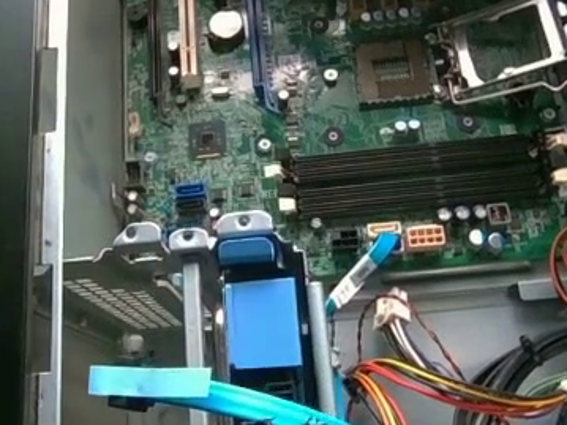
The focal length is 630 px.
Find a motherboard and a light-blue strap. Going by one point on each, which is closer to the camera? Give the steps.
Motherboard: at (322, 79), depth: about 36.6 cm
Light-blue strap: at (185, 387), depth: about 15.6 cm
Comparison: 15.6 < 36.6
Answer: light-blue strap
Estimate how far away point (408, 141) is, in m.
0.35
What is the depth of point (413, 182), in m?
0.34
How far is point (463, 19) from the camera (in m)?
0.36
